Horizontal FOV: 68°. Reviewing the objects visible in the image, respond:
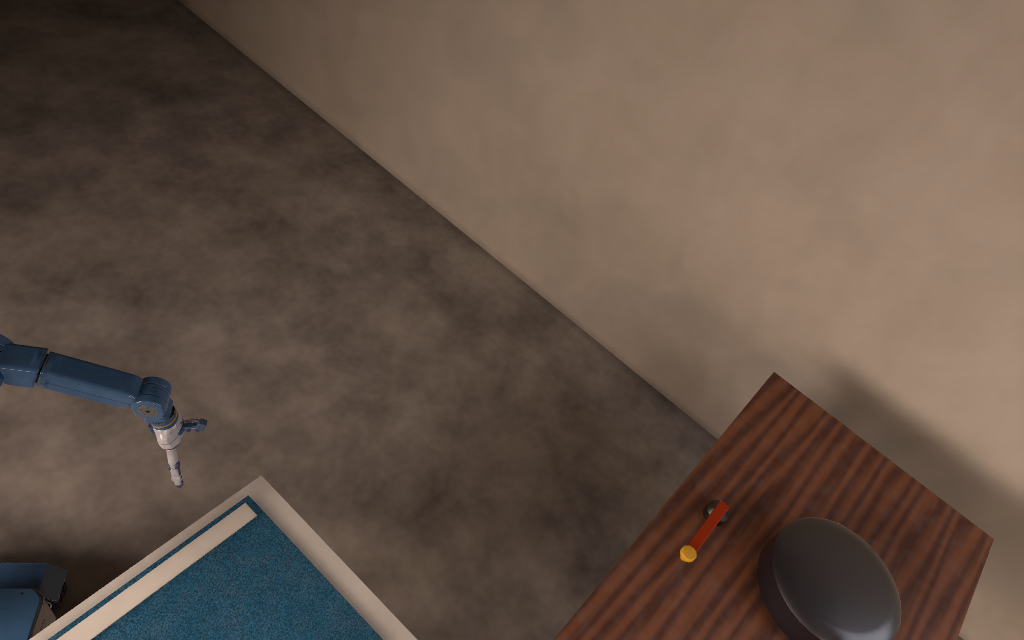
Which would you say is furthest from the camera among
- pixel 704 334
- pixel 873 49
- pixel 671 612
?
pixel 704 334

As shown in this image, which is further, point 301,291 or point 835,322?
point 301,291

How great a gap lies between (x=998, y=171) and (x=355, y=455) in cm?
246.9

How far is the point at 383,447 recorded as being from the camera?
3.13 meters

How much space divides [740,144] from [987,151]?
0.80m

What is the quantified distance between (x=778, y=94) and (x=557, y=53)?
3.134ft

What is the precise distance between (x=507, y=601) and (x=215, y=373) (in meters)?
1.51

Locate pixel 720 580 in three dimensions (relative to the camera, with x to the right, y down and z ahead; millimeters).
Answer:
(577, 721, 2093)

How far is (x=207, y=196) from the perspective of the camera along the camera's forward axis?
3788mm

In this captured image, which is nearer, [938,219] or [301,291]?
[938,219]

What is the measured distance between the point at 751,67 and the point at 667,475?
1.75m

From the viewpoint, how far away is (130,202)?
363.7 centimetres

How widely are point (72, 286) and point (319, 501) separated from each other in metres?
1.47

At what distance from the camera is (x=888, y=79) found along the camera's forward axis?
2.39m

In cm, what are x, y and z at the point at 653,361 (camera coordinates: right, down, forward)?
(67.9, 19.9, 363.4)

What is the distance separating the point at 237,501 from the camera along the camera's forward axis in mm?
2035

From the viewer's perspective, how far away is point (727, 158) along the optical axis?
2.88 metres

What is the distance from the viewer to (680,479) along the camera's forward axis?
11.160ft

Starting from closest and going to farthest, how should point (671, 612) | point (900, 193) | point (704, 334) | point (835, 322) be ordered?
point (671, 612) → point (900, 193) → point (835, 322) → point (704, 334)

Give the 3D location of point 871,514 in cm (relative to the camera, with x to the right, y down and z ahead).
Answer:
(112.9, 61.1, 237.6)

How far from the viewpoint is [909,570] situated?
2.27m

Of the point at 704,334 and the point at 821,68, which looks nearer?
the point at 821,68

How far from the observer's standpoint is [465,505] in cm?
305.4
